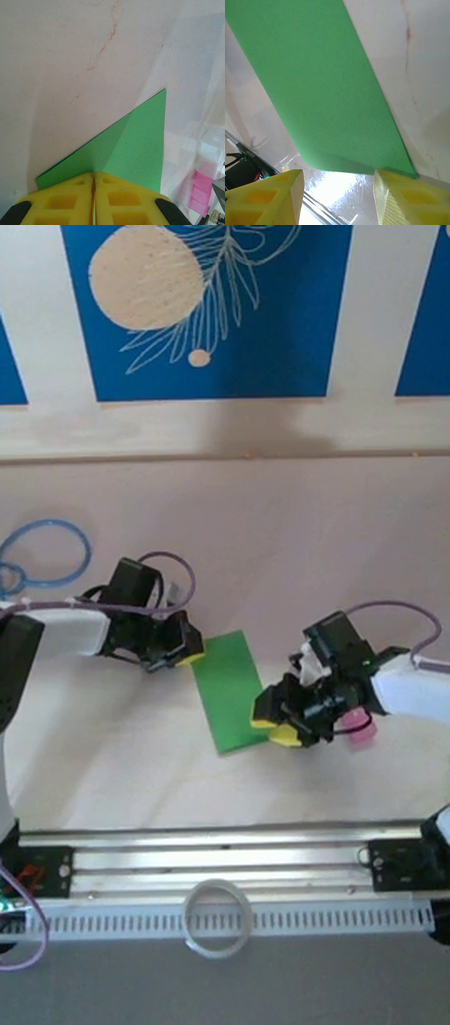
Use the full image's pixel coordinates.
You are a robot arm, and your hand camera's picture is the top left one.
In which lateral direction, left or right, does the pink bottle at (204, 180) sit relative to the gripper?
right

Compute the distance between the fingertips and the green sheet at (136, 140). No need to be exact. Say it as you would aloud.
four centimetres

Vertically, in the gripper's view, how far is the pink bottle at (204, 180) from the jaws' center line? No need to be exact. Say it as you would aloud.
down: twelve centimetres

How far should the end effector advance along its axis to be level with the pink bottle at (204, 180)? No need to be exact. Say it as you would aloud.
eleven centimetres

